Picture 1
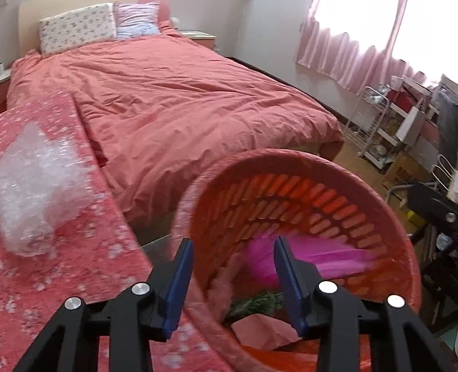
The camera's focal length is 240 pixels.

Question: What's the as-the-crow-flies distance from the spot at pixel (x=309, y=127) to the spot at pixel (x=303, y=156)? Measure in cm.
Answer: 72.0 centimeters

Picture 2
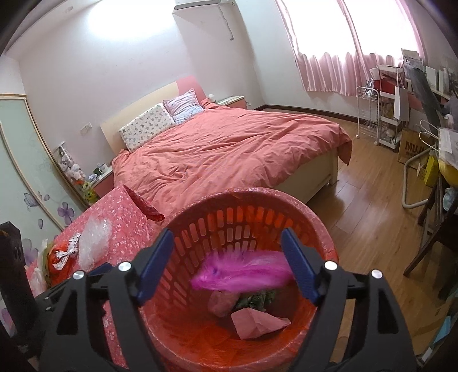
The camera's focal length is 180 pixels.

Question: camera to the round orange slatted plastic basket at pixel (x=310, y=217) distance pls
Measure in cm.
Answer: 20.3 centimeters

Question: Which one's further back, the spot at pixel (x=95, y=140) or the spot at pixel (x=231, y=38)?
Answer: the spot at pixel (x=231, y=38)

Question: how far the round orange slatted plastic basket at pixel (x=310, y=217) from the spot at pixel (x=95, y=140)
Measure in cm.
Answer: 258.9 centimeters

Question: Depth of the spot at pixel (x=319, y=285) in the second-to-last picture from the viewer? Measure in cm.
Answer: 7.4 centimeters

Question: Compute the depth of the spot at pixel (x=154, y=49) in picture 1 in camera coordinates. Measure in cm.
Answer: 141.5 centimeters

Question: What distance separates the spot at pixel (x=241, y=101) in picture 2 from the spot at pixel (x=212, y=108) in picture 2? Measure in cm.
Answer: 53.0 centimeters

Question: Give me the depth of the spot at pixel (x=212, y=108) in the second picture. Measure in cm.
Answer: 204.3 centimeters

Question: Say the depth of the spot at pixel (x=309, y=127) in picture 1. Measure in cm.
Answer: 93.8 centimeters

